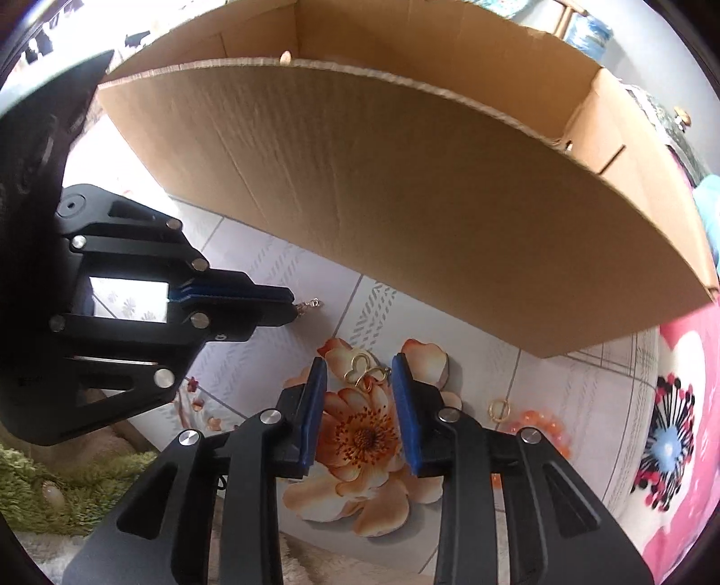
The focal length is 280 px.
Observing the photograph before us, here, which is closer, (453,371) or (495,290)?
(495,290)

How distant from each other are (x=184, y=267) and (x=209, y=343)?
5.0cm

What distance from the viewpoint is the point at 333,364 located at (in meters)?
0.134

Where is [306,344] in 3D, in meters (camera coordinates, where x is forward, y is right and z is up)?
(0.137, -0.025, -0.023)

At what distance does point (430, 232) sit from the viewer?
0.271 feet

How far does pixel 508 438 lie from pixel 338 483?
3.44 inches

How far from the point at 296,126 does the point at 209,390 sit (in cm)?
13.1

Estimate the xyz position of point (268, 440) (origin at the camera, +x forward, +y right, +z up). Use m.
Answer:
(0.069, -0.026, -0.041)

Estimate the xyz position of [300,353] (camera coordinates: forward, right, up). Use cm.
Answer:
(13.5, -2.8, -2.8)

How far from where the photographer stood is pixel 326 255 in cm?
14.7

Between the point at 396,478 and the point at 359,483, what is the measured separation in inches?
0.71

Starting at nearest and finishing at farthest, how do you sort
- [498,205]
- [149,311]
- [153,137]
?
[498,205] < [153,137] < [149,311]

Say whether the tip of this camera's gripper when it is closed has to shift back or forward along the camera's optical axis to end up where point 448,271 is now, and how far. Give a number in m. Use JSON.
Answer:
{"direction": "back", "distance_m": 0.029}

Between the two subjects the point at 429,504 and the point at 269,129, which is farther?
the point at 429,504

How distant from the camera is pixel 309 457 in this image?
71 millimetres

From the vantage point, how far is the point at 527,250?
66mm

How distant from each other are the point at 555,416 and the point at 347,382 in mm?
121

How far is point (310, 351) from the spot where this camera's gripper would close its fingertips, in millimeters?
27

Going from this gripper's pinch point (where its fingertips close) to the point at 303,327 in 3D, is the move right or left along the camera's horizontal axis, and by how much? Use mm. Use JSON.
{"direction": "left", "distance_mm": 29}

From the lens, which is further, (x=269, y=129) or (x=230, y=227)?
(x=230, y=227)

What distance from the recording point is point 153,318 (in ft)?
0.455

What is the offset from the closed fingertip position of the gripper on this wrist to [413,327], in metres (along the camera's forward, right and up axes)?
(0.011, 0.028, 0.022)

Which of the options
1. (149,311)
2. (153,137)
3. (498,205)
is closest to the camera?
(498,205)

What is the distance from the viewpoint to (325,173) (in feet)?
0.257

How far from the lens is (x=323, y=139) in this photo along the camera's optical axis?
6.4 cm

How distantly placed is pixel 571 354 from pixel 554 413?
0.125 feet

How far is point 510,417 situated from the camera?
12.2cm
